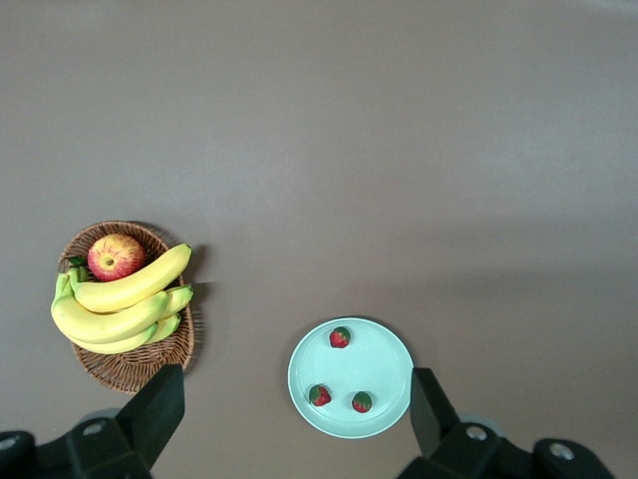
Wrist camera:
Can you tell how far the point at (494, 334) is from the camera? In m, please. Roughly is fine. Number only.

0.61

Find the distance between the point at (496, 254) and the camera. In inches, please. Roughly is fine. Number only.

23

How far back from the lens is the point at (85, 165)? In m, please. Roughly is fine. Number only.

0.61

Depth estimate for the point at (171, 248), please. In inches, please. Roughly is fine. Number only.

22

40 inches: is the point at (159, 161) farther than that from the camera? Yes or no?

No

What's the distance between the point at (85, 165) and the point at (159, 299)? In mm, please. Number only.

262

